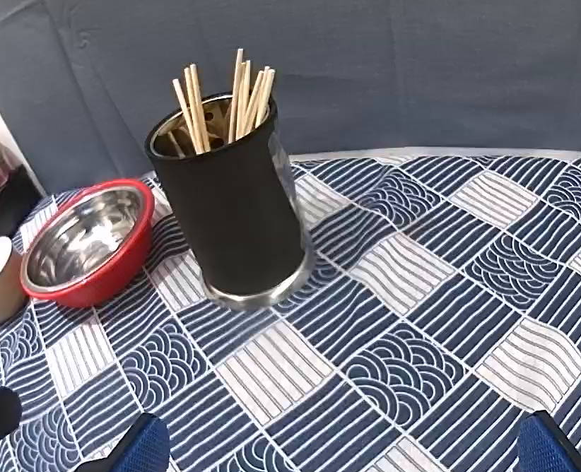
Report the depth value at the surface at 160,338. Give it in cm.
Estimated at 39.1 centimeters.

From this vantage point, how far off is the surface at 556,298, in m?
Somewhere near 0.330 meters.

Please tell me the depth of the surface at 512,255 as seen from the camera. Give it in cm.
Estimated at 37.8 centimeters.

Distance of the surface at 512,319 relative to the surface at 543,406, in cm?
Somewhere around 8.6 centimeters.

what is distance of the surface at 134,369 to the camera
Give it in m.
I'd estimate 0.375 meters.

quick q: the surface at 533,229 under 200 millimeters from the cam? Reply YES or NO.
NO

